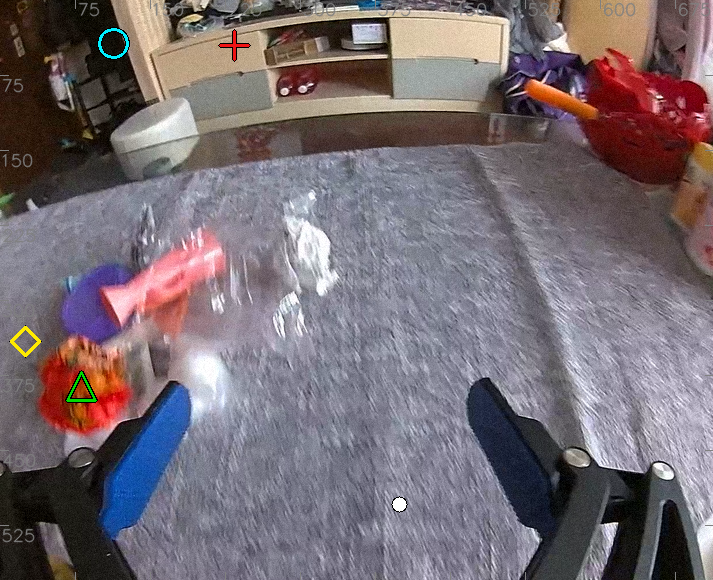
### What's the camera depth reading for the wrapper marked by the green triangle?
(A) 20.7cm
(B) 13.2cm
B

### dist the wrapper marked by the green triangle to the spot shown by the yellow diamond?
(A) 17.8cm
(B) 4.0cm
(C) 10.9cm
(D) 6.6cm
A

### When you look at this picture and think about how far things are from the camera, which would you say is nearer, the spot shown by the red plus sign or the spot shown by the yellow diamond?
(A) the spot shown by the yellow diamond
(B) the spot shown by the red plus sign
A

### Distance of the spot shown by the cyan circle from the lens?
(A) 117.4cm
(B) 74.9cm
A

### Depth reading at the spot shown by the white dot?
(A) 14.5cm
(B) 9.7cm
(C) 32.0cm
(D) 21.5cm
A

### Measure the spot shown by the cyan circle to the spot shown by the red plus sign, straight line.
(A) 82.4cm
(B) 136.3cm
A

